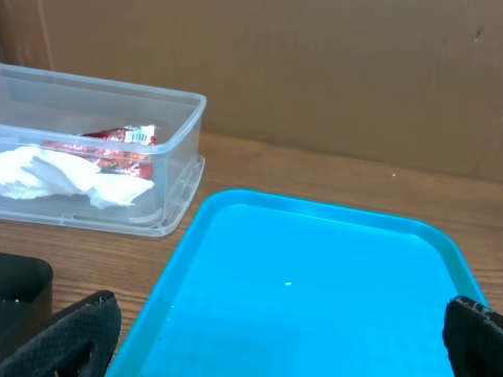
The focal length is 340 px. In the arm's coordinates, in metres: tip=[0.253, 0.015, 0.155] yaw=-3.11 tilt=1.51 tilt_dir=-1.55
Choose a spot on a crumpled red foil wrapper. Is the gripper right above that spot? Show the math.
Crumpled red foil wrapper: at (113, 149)
Where the gripper would land: below the picture
Offset right in the picture ≈ -0.145 m
Offset up in the picture ≈ 0.218 m
Picture right, in the arm's axes = (cos(yaw), sin(yaw)) = (cos(-3.11), sin(-3.11)) = (-1.000, -0.032)
Picture up, in the arm's axes = (-sin(yaw), cos(yaw)) = (0.032, -1.000)
Move = offset right * picture right + offset up * picture up = -0.145 * (-1.000, -0.032) + 0.218 * (0.032, -1.000) = (0.152, -0.213) m
Goal = tip + move = (0.253, 0.015) + (0.152, -0.213) = (0.405, -0.198) m
Distance to move = sqrt(0.152^2 + (-0.213)^2) = 0.262 m
Lined up (within 0.02 m)? 0.262 >= 0.02, so no
